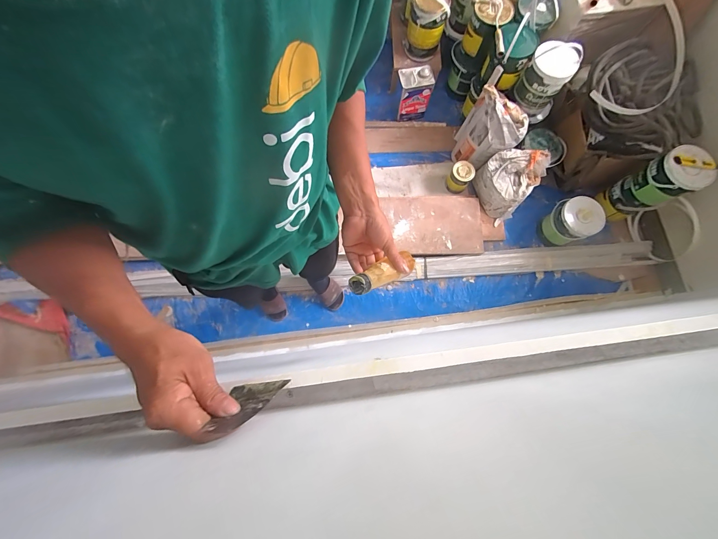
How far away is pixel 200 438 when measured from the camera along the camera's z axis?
26.4 centimetres

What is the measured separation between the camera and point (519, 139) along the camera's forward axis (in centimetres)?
135.2

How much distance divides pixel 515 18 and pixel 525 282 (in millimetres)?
1140

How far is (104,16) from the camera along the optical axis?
0.495 ft

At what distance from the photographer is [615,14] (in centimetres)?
124.4

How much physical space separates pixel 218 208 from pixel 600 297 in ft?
5.452

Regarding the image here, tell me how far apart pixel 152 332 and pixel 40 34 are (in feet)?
0.759

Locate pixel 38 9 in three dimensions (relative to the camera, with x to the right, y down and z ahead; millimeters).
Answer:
(-145, -117, 138)

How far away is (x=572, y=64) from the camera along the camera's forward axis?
1256mm

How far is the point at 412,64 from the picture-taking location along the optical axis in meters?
1.528

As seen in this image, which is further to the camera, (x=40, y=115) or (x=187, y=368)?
(x=187, y=368)

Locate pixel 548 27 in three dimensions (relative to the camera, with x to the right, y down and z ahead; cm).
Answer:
(77.8, -99.5, 125.4)

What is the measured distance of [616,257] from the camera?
4.646ft

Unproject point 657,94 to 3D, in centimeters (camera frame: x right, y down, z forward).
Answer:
(110.5, -64.8, 113.0)

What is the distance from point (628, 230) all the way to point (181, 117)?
1.854 m

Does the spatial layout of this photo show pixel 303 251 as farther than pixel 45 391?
No

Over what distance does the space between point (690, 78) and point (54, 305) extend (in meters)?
2.860

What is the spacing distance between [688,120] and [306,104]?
1.516 meters

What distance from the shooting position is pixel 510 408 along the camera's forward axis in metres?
0.558

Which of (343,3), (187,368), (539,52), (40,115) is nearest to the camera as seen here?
(40,115)

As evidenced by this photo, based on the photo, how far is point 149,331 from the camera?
11.49 inches

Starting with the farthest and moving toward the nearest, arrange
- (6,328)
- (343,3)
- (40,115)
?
(6,328), (343,3), (40,115)
